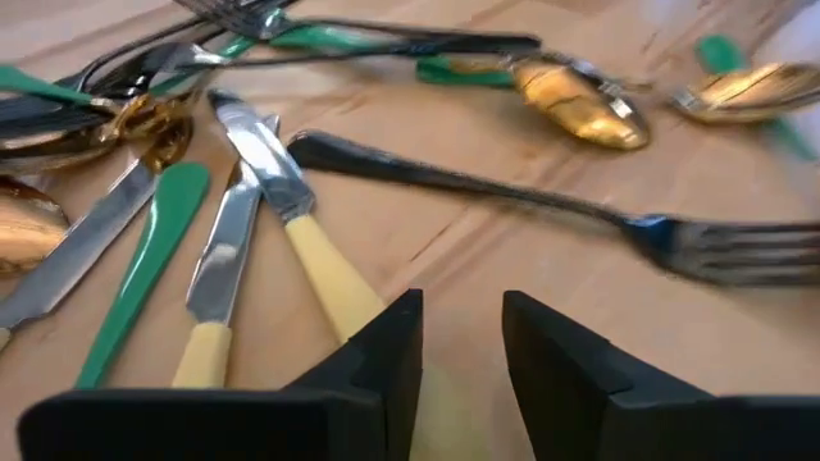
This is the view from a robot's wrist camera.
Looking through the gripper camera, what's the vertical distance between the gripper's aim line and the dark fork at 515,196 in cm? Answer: 1.6cm up
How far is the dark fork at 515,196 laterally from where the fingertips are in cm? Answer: 2.7cm right
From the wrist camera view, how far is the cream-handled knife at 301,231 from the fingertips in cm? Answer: 6.6cm
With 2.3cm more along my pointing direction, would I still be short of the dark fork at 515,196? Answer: yes
